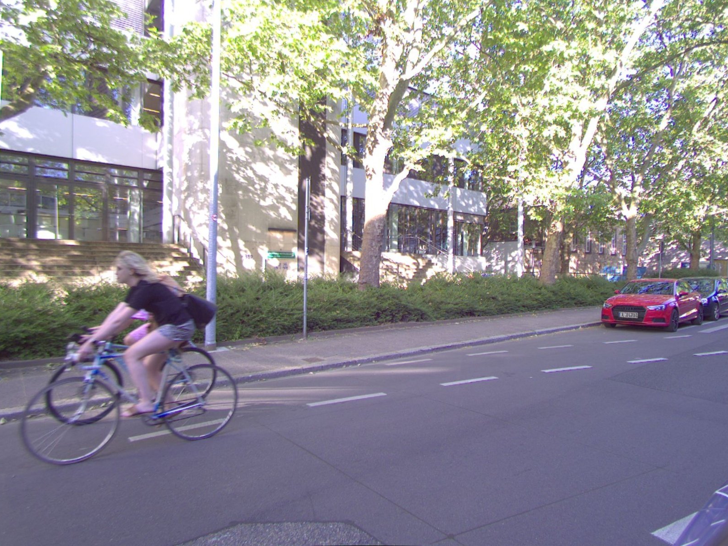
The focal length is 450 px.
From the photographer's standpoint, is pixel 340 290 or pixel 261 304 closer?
pixel 261 304

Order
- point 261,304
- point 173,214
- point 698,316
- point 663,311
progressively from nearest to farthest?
point 261,304, point 663,311, point 698,316, point 173,214

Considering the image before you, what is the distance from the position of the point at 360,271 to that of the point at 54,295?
6456mm

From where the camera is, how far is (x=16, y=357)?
6.60 metres

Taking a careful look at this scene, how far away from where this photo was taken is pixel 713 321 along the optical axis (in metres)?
14.0

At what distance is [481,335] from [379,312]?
249 centimetres

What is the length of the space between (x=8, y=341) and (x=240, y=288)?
4463 mm

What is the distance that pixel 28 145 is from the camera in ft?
55.1

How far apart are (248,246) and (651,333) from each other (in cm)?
1324

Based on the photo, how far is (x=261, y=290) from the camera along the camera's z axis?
10.1 m

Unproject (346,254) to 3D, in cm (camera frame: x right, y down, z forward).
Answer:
(-82, -83, 2100)

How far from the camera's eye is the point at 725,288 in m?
15.5

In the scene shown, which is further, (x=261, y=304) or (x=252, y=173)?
(x=252, y=173)

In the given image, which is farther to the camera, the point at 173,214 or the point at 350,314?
the point at 173,214

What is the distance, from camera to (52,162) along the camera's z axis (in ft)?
69.9

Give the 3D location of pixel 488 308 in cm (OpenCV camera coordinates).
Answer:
(376, 103, 1366)

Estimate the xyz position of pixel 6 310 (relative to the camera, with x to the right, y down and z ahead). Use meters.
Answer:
(-5.27, 0.54, 6.70)

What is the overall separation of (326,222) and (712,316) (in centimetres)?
1466

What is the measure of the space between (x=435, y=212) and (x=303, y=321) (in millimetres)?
28928

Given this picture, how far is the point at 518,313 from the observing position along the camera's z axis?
14.5 m

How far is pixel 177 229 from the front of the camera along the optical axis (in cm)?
1694

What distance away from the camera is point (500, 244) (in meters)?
44.1

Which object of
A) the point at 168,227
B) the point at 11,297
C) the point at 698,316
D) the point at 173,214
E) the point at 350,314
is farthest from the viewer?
the point at 173,214
